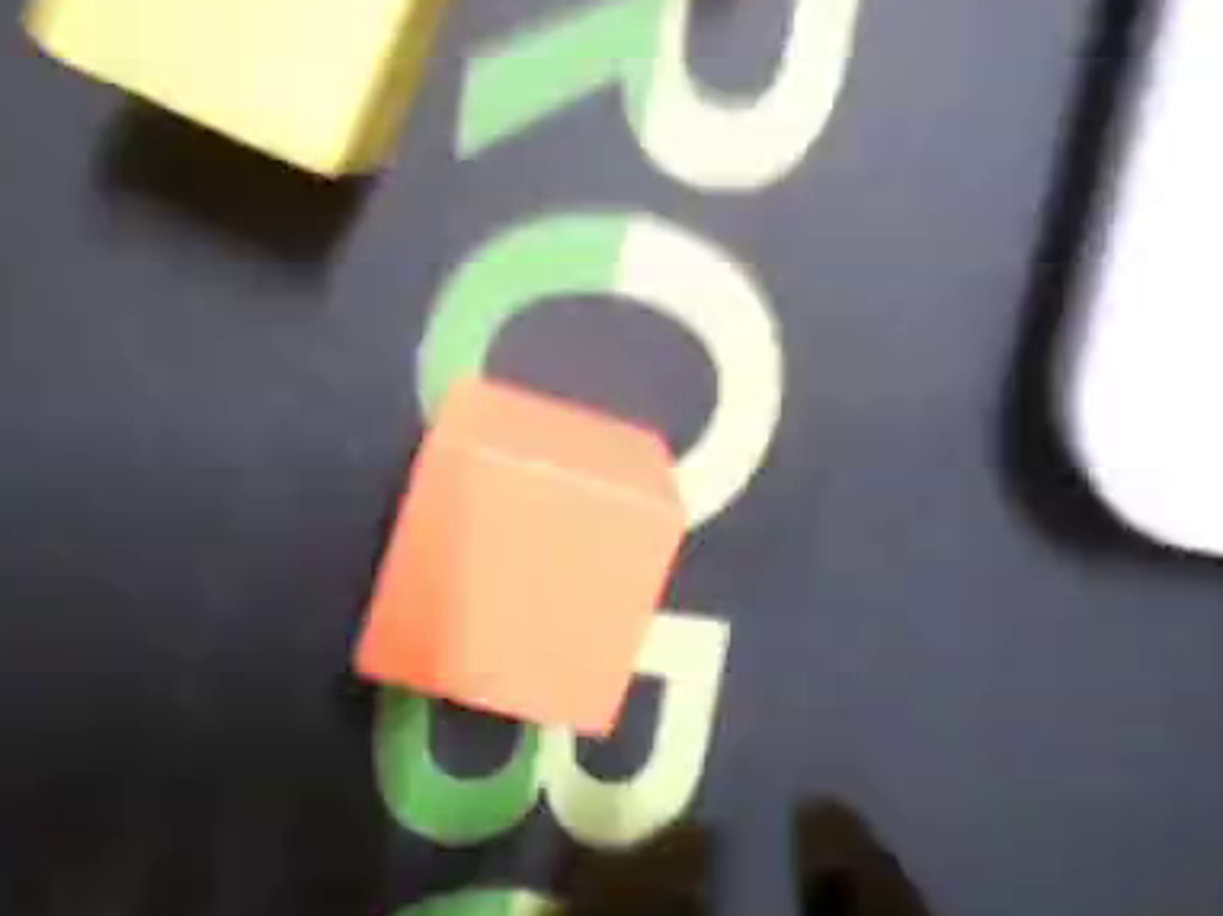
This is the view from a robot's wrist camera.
Quick check: width of the orange block at <536, 539>, in millimeters? 25 mm
Find the depth of the orange block at <536, 539>. Give it in millimeters. 102 mm
